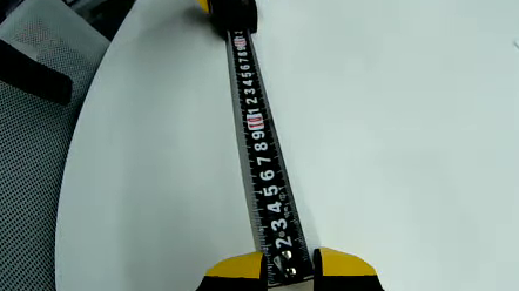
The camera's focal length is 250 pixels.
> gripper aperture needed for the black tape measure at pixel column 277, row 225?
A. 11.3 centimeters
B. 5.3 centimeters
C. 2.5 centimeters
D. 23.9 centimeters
C.
